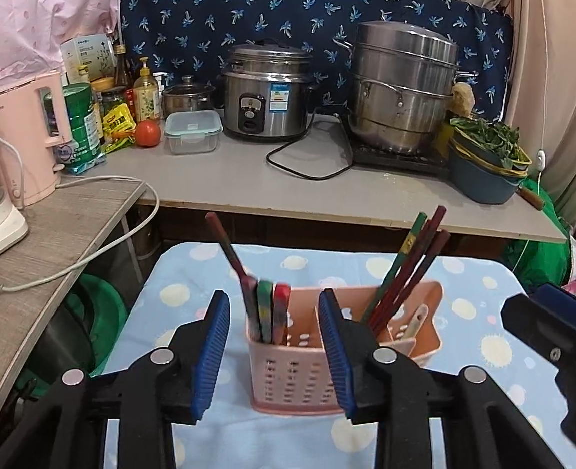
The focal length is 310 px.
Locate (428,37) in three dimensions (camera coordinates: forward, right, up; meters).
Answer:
(0.537, 0.326, 0.435)

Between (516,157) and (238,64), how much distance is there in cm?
74.2

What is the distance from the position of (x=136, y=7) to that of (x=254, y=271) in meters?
1.041

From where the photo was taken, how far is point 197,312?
0.411 m

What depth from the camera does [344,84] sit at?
0.983m

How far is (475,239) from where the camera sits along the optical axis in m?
0.701

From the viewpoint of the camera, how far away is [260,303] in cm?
15.3

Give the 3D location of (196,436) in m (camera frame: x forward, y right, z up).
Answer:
(0.268, -0.095, -0.219)

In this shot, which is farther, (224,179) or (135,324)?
(224,179)

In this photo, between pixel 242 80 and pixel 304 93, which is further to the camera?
pixel 304 93

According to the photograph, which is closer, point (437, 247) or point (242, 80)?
point (437, 247)

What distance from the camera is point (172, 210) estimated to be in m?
0.700

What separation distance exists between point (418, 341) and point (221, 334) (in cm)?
26.3

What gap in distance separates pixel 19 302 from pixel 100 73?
0.870m

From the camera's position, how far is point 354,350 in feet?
0.277

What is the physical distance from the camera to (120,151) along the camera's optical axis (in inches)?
28.77

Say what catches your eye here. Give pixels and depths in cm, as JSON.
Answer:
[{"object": "pink kettle", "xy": [27, 142], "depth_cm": 40.9}, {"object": "pink slotted utensil caddy", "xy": [297, 380], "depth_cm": 25.6}, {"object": "steamer pot", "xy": [402, 87], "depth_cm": 60.9}, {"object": "side shelf", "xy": [22, 283], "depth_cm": 31.0}, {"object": "grey counter", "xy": [252, 187], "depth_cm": 62.1}, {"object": "rice cooker", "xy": [267, 97], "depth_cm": 72.3}]

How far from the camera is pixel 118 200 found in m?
0.495
